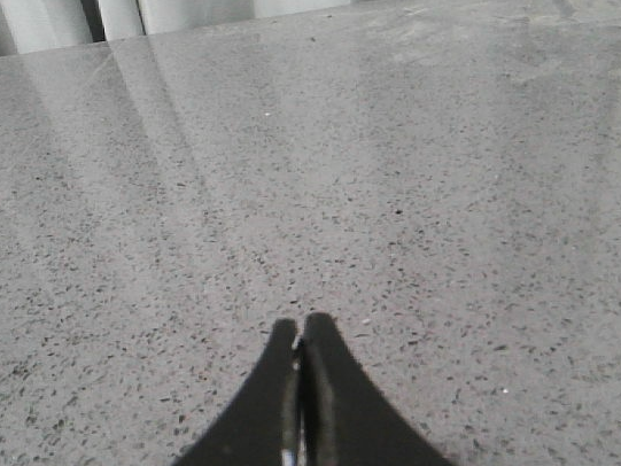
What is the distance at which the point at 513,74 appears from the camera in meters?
0.382

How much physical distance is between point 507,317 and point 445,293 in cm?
2.4

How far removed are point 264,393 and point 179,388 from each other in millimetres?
121

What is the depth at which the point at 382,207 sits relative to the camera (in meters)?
0.270

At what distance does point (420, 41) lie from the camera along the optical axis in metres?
0.464

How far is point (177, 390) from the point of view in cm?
19.4

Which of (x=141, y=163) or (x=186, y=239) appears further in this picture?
(x=141, y=163)

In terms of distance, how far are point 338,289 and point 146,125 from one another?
236 millimetres

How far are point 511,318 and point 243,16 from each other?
0.522 metres

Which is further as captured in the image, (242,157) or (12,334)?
(242,157)

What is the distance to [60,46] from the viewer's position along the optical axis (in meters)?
0.615

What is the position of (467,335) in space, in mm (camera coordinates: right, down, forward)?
(54, 35, 197)

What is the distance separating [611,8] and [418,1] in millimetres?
182

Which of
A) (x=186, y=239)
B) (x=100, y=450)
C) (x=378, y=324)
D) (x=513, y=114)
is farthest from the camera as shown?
(x=513, y=114)

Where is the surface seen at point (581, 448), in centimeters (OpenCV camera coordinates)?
(7.4, 5.8, 16.0)

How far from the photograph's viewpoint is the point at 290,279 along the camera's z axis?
234mm

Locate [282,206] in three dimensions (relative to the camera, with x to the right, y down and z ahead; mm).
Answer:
(-14, -14, 283)

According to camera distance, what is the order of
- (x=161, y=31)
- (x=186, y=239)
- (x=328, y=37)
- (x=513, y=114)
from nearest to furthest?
(x=186, y=239) < (x=513, y=114) < (x=328, y=37) < (x=161, y=31)

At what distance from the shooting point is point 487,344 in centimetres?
19.3

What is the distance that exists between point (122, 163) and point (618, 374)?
0.286m

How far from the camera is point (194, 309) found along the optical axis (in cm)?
22.7

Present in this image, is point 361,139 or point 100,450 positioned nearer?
point 100,450

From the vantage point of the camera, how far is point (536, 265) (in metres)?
0.222
